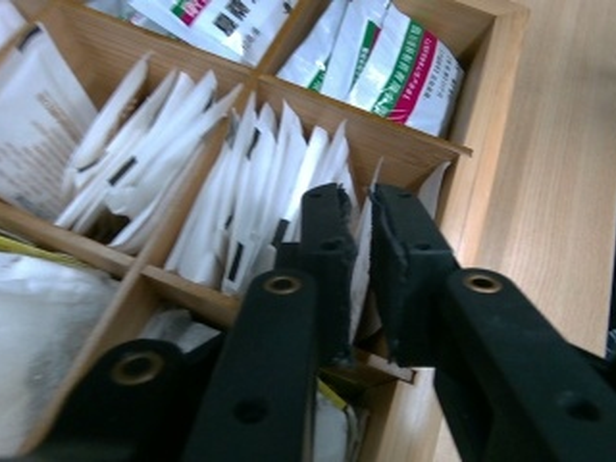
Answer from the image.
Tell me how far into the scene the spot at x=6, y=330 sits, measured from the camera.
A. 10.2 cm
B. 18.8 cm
A. 10.2 cm
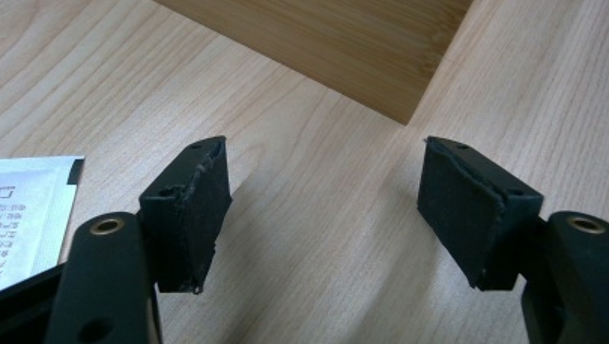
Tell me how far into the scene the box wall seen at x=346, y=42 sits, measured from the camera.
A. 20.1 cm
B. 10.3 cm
B. 10.3 cm
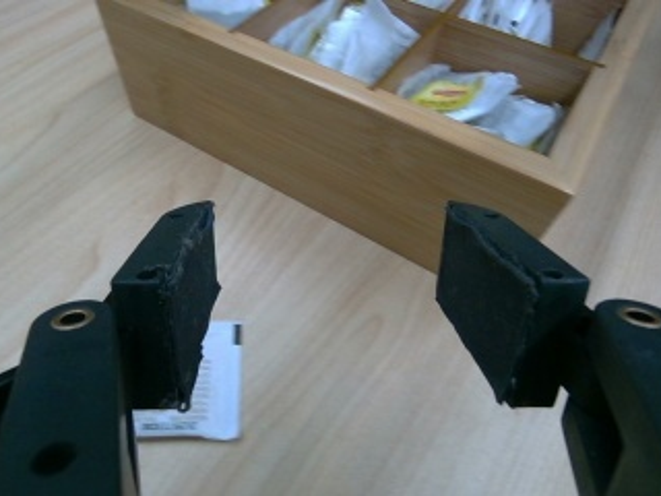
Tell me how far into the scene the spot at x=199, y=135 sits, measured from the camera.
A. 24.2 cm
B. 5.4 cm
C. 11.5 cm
A. 24.2 cm
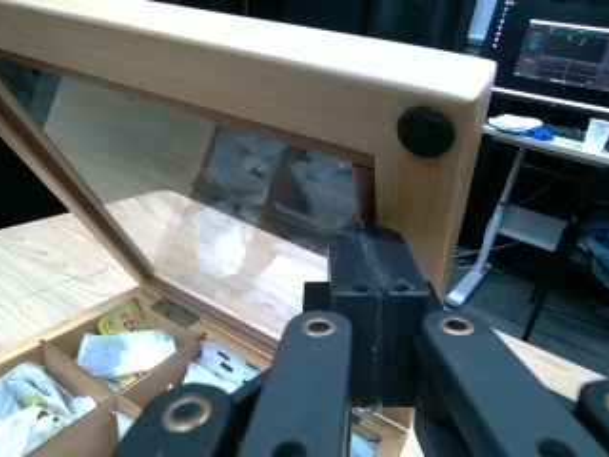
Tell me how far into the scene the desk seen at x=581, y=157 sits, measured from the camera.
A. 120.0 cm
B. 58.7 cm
A. 120.0 cm
